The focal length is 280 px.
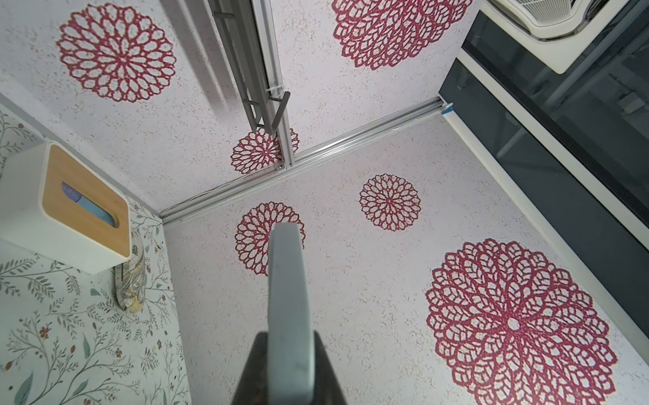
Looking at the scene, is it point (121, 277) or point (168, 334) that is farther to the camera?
point (168, 334)

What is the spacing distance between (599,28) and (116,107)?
2.060 meters

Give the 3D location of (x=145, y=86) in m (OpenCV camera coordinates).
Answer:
(-0.327, -0.199, 0.464)

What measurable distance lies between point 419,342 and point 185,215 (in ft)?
2.302

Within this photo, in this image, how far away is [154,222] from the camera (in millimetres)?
697

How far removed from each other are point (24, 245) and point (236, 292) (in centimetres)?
48.9

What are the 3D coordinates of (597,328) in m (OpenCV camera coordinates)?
(0.608, 0.263, 0.726)

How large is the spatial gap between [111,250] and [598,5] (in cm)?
212.6

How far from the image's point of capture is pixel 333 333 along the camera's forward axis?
2.325ft

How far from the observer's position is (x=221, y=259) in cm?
77.5

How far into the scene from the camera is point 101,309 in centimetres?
40.8

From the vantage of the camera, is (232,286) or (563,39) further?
(563,39)

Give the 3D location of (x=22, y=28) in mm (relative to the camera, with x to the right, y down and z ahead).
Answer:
(-404, -219, 315)

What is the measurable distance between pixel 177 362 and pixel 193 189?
0.410 meters

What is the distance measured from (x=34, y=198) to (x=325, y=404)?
15.92 inches

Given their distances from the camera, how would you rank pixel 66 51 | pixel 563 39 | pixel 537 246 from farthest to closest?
1. pixel 563 39
2. pixel 537 246
3. pixel 66 51

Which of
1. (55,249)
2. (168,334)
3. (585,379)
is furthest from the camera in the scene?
(585,379)

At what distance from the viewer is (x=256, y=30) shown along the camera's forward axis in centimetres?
44.3

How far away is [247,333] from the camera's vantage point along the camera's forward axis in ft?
2.311

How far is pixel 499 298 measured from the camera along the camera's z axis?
0.745 metres

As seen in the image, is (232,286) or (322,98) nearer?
(322,98)

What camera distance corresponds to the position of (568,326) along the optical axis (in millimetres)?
726

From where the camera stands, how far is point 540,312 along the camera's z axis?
737mm
